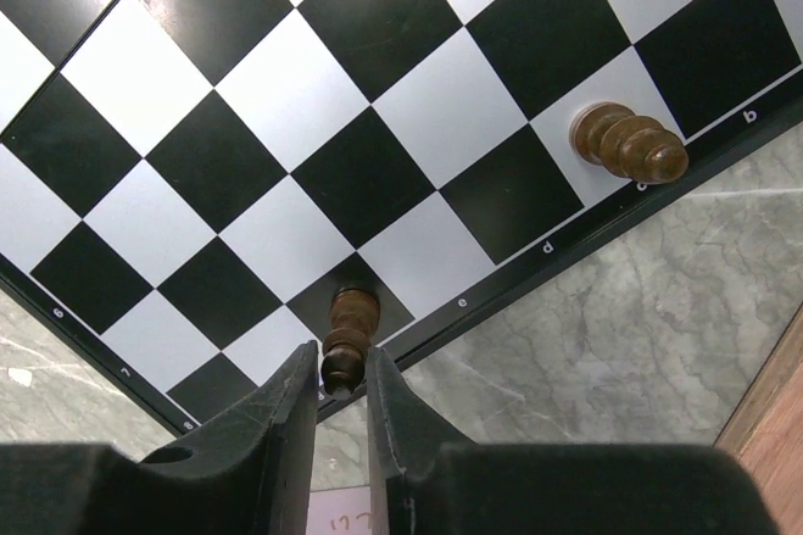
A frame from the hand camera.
[request] Along the gripper's pointing direction, would the board at x=189, y=161 lie beyond a 3 in advance?
[reply] no
[request] What side-to-side motion aligns the claw with the board at x=189, y=161 in inches?
[reply] 2 in left
